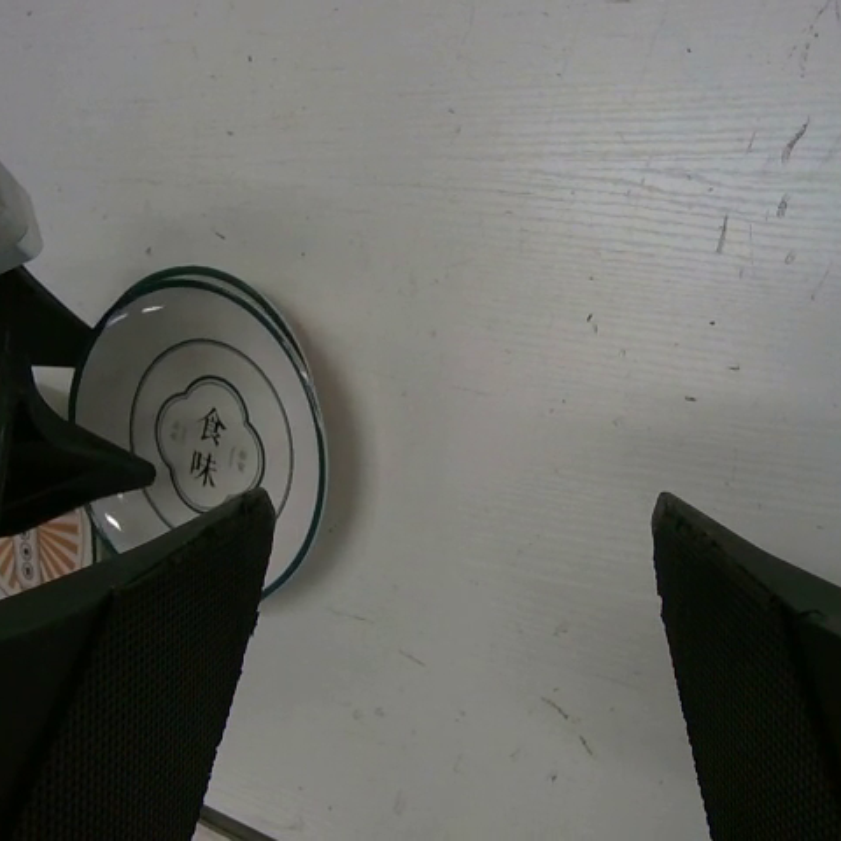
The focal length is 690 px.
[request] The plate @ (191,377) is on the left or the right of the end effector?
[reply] Left
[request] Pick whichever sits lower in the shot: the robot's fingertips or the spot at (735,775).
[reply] The spot at (735,775)
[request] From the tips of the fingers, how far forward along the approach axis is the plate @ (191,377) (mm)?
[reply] 200 mm
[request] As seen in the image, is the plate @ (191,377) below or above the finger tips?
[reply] Above
